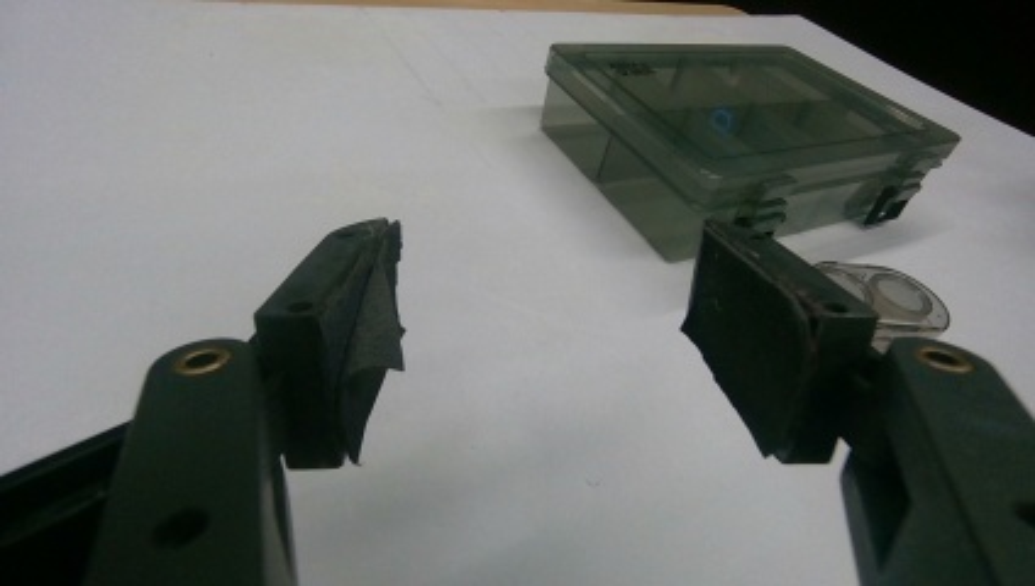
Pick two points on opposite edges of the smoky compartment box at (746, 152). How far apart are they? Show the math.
Actual size ≈ 21.1 cm
Endpoints: (565, 152), (948, 152)
Size in the image = 948 − 565 = 383 px
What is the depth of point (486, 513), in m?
0.148
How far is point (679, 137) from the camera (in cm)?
23.2
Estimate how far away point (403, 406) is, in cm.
16.7
